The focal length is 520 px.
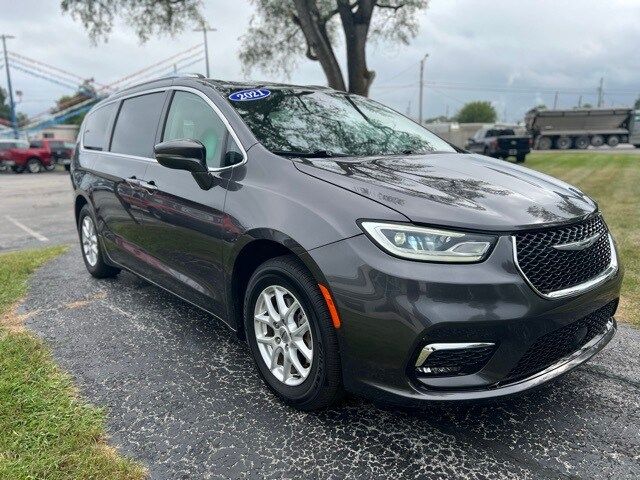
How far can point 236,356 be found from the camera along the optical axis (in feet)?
10.9

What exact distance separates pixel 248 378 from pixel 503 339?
154cm

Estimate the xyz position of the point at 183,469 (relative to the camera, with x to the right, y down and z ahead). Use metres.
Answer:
(-0.58, 0.98, 2.21)

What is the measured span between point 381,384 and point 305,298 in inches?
20.3

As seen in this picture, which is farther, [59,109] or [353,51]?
[59,109]

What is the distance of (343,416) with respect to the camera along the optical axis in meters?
2.61

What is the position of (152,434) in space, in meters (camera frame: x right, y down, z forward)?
(-0.79, 0.92, 2.45)

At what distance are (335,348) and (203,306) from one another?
1.24 meters

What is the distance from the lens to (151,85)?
3.97m

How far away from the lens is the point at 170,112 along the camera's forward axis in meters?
3.60

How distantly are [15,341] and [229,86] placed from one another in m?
2.24

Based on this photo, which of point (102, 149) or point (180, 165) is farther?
point (102, 149)

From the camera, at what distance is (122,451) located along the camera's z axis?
2.32 meters

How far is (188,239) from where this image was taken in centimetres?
317

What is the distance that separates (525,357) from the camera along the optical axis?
7.15ft

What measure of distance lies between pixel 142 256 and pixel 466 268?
2.59 m

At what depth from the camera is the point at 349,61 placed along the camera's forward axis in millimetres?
13016

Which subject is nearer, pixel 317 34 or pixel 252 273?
pixel 252 273

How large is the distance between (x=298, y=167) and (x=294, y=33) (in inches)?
633

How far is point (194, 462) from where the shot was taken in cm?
226

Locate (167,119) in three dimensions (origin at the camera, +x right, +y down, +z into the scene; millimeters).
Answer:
(-1067, -843, 3617)

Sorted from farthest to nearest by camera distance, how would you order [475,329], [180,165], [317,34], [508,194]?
[317,34] > [180,165] > [508,194] > [475,329]

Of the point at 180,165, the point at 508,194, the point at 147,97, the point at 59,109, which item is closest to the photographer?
the point at 508,194
